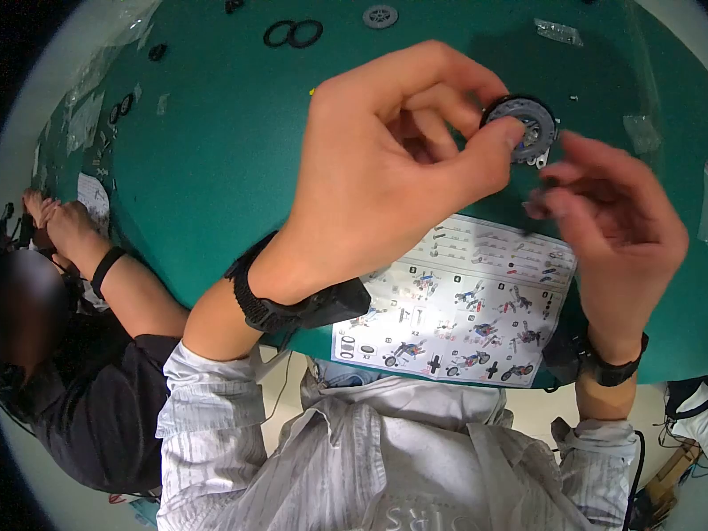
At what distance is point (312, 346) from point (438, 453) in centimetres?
19.4

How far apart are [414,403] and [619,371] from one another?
0.904 ft

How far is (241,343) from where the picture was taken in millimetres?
236

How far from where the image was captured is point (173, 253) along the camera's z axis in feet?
0.949

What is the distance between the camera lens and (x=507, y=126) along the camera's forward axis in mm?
87

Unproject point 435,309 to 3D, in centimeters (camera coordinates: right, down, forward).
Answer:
(7.5, 4.0, 24.1)

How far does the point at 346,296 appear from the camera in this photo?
20.6cm

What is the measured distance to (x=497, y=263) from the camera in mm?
221

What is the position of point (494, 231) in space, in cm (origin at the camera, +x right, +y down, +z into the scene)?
(12.2, -3.1, 21.7)

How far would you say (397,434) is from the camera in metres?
0.291

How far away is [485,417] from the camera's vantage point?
354 mm

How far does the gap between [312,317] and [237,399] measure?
0.129 metres

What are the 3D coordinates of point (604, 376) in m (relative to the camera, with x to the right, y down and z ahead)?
(0.209, 0.093, 0.143)

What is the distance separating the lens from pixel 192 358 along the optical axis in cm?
22.9

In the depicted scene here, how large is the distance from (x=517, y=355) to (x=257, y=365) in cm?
67.6

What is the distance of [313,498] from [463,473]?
0.164m

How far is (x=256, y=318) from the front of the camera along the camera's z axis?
0.562ft
